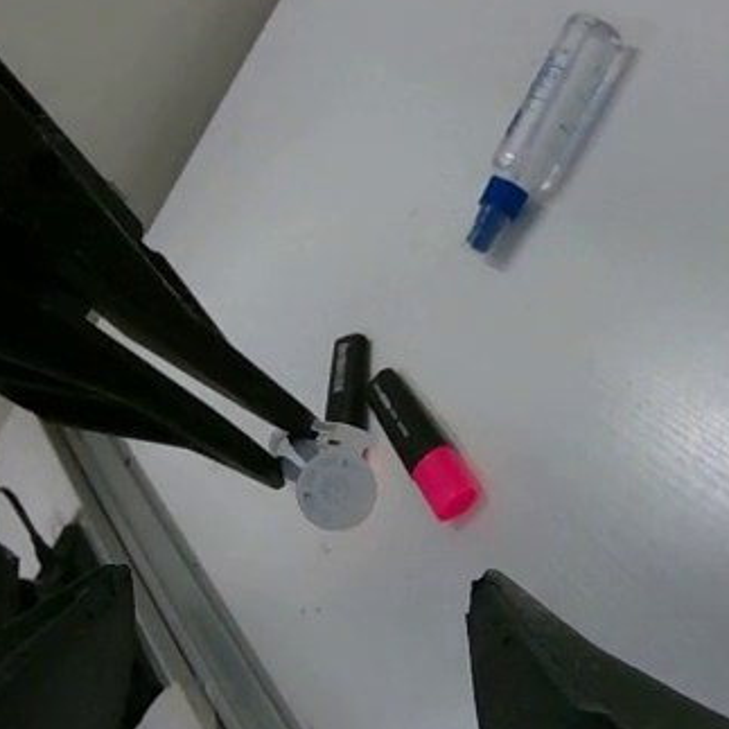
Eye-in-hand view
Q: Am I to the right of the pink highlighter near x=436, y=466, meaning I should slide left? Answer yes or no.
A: No.
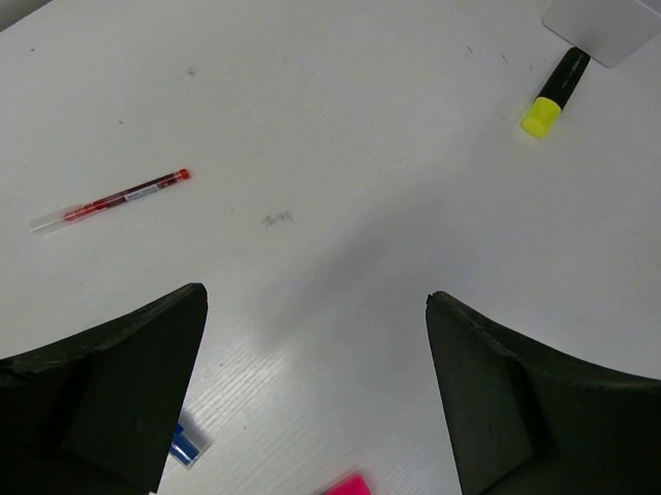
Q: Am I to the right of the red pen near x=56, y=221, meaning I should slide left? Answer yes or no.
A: Yes.
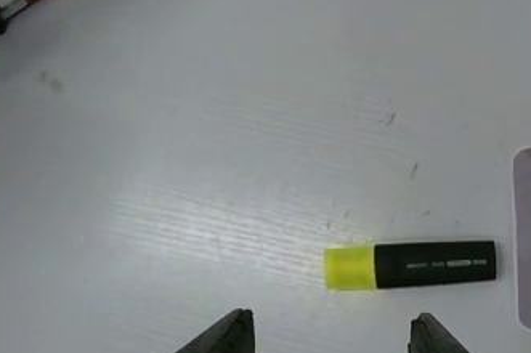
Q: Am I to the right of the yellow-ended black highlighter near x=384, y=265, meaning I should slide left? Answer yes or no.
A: No.
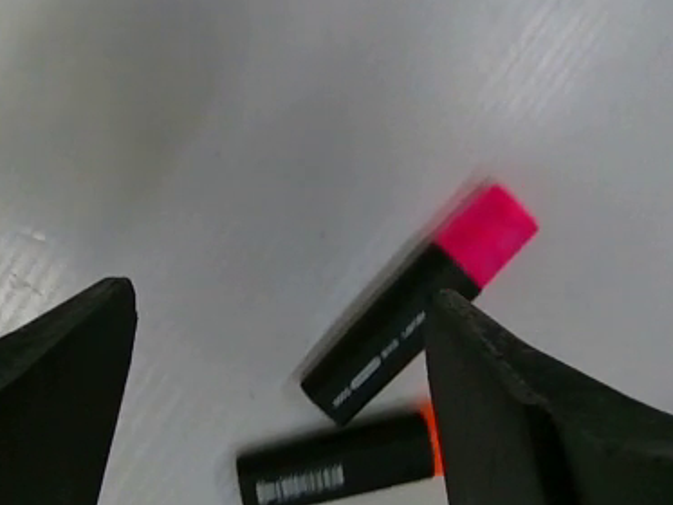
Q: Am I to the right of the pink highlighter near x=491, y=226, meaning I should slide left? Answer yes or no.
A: No.
